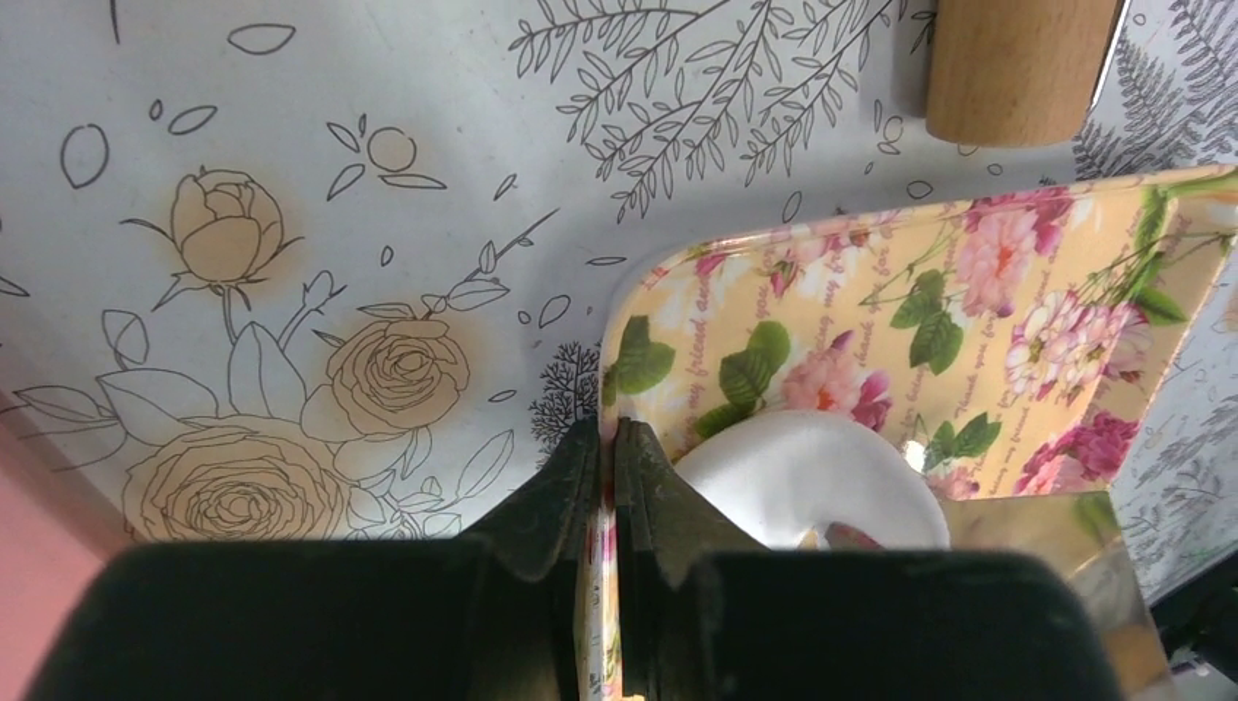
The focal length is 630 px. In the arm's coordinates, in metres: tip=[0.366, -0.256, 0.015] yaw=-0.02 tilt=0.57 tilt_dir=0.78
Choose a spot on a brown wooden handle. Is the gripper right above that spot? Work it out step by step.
Brown wooden handle: pixel (1016, 47)
Spot straight below the gripper: (606, 427)
Error right in the picture ~ 0.072 m
Error up in the picture ~ 0.083 m
Picture right, in the arm's axes = (cos(yaw), sin(yaw)) = (cos(-0.02), sin(-0.02)) = (1.000, -0.020)
Picture up, in the arm's axes = (-sin(yaw), cos(yaw)) = (0.020, 1.000)
Move = error right * picture right + error up * picture up = 0.072 * (1.000, -0.020) + 0.083 * (0.020, 1.000) = (0.074, 0.082) m
Goal = tip + move = (0.366, -0.256) + (0.074, 0.082) = (0.440, -0.174) m
Distance to move = sqrt(0.074**2 + 0.082**2) = 0.110 m
Lined up (within 0.02 m)? 0.110 >= 0.02, so no
